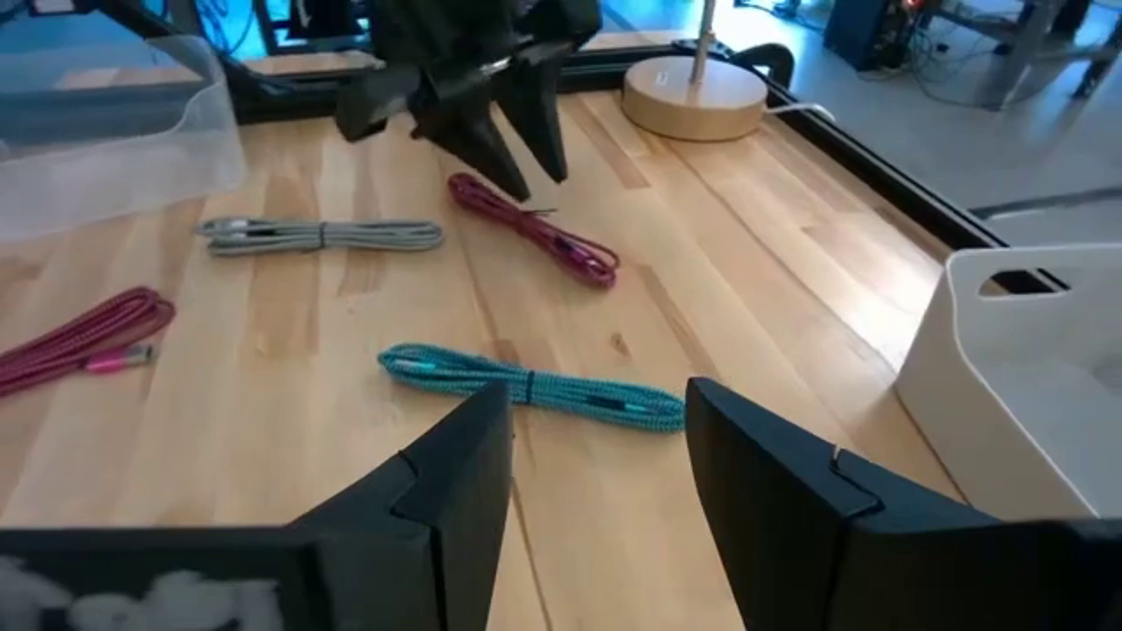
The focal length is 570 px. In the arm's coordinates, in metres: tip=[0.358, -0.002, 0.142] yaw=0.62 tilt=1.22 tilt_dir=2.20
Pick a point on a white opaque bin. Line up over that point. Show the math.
White opaque bin: at (1010, 374)
Spot straight below the gripper: below the image
Error right in the image ≈ 0.250 m
Error up in the image ≈ 0.156 m
Image right, in the arm's axes = (cos(yaw), sin(yaw)) = (cos(0.62), sin(0.62)) = (0.814, 0.581)
Image up, in the arm's axes = (-sin(yaw), cos(yaw)) = (-0.581, 0.814)
Move = error right × image right + error up × image up = 0.250 × (0.814, 0.581) + 0.156 × (-0.581, 0.814) = (0.113, 0.272) m
New position = tip + move = (0.358, -0.002) + (0.113, 0.272) = (0.471, 0.270) m
Distance to move = √(0.113² + 0.272²) = 0.295 m
Lined up to begin with (within 0.02 m)? 0.295 ≥ 0.02, so no
